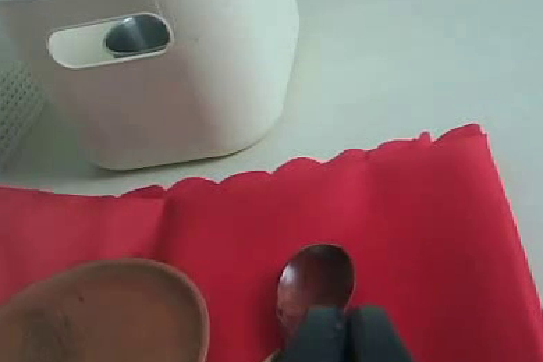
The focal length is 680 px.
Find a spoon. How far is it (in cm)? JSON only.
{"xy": [318, 277], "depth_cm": 35.7}
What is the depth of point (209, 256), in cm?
39.8
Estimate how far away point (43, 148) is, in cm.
56.0
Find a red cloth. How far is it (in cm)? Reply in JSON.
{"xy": [419, 210], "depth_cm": 38.6}
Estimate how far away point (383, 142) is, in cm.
46.0
